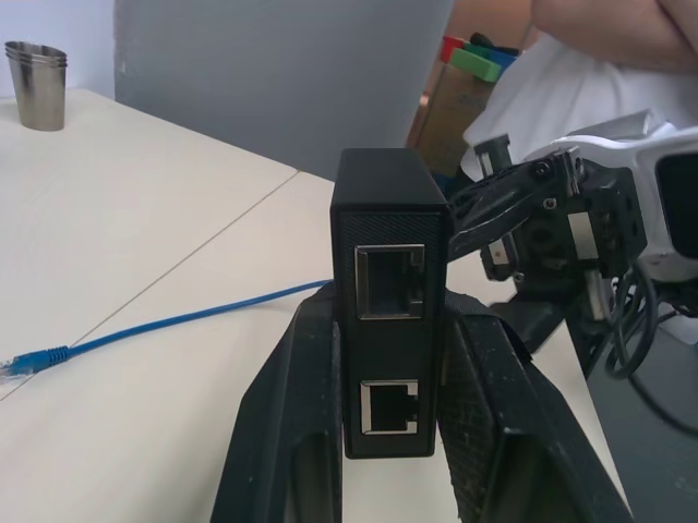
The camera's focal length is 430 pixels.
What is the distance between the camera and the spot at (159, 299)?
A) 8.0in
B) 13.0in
B) 13.0in

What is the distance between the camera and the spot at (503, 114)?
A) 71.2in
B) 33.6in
B) 33.6in

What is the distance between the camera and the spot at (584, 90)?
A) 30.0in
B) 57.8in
A) 30.0in

